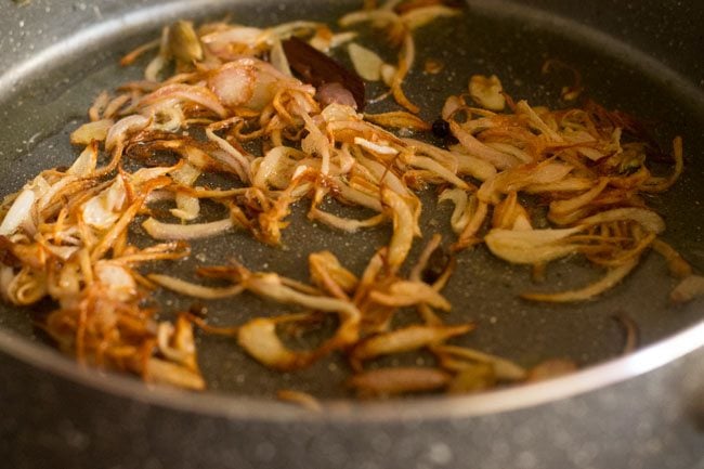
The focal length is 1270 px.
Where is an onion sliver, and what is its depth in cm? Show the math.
Position in the image: (588, 288)
Endpoints: (521, 297), (637, 264)
Size in the image = sqrt((637 - 521)**2 + (297 - 264)**2) = 121 px
Actual size ~ 4.0 cm
Depth = focal length * actual size / size in the image = 1270 * 4.0 / 121 = 42.0 cm
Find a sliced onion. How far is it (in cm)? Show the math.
Position in the image: (405, 340)
Endpoints: (352, 352), (473, 326)
Size in the image = sqrt((473 - 352)**2 + (352 - 326)**2) = 124 px
Actual size ~ 3.8 cm
Depth = focal length * actual size / size in the image = 1270 * 3.8 / 124 = 38.9 cm
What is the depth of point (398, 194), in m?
0.44
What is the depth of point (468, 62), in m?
0.53
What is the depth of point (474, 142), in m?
0.46
